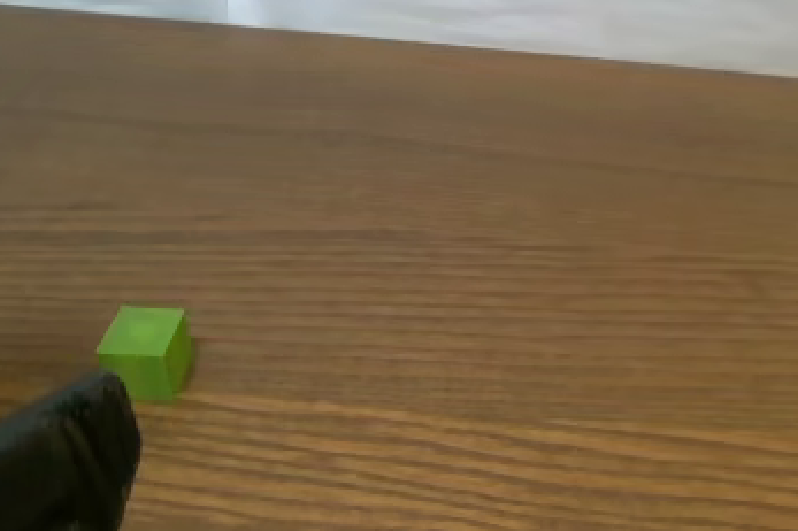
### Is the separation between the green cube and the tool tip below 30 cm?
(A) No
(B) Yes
B

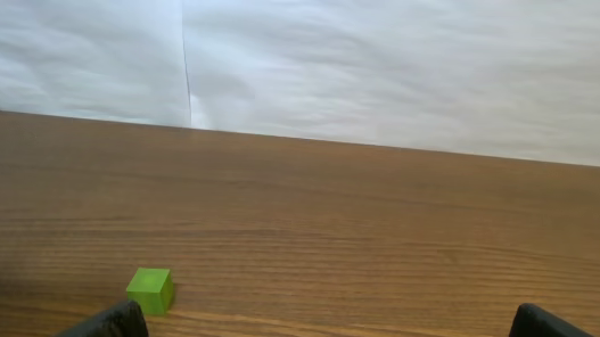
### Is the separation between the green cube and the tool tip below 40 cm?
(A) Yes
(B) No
A

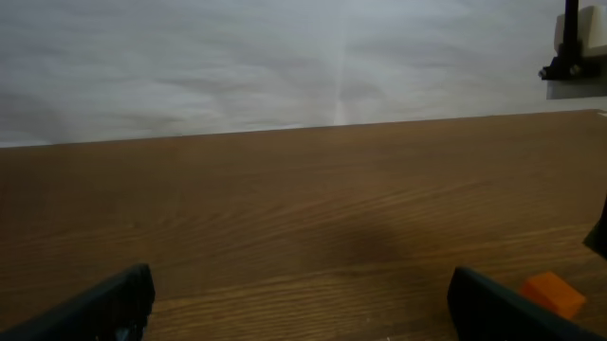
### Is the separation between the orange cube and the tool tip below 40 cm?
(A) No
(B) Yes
B

